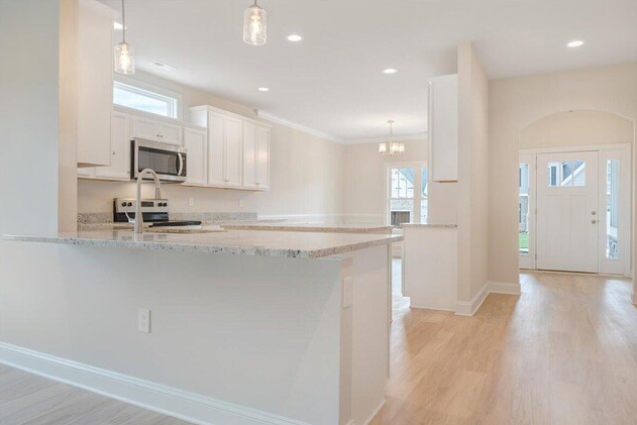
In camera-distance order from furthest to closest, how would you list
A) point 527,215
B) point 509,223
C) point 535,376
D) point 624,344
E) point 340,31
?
point 527,215 → point 509,223 → point 340,31 → point 624,344 → point 535,376

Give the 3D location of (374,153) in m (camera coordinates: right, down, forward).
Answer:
(1.27, -1.33, 9.71)

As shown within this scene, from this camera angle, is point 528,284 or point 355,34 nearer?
point 355,34

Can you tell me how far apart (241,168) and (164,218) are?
4.91 ft

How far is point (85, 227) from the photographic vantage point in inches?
147

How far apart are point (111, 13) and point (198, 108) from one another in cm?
235

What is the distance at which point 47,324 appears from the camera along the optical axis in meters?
2.77

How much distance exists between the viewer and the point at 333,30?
4.00 metres

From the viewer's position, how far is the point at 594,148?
684 cm

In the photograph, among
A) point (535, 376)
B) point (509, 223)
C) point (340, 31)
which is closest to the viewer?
point (535, 376)

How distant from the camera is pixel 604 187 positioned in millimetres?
6831

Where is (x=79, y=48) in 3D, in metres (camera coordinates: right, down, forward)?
(-1.69, -1.15, 3.02)

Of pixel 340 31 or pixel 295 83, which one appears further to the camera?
pixel 295 83

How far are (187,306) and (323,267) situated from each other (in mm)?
827

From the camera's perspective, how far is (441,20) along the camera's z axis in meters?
3.80

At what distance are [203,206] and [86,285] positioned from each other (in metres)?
3.39

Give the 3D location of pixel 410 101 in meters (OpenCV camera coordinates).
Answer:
(1.41, -1.70, 6.53)

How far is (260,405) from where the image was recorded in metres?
2.00

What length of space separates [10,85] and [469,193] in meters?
4.07

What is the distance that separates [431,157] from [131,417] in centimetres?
374

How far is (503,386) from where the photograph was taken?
2576 mm

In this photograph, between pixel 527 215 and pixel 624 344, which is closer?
pixel 624 344

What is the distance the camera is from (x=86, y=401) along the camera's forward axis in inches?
93.8
